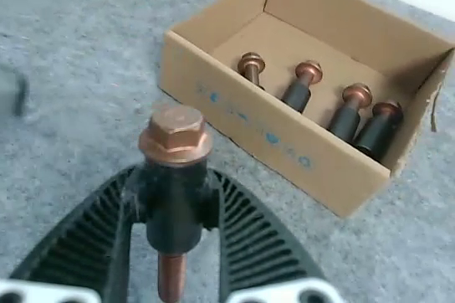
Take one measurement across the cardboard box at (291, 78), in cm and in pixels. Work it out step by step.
Real size ≈ 15.7 cm
Opposite edges: (178, 24), (414, 138)
Size in the image = √((414 − 178)² + (138 − 24)²) = 262 px
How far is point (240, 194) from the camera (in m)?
0.11
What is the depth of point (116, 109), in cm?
25.9
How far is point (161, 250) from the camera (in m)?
0.12
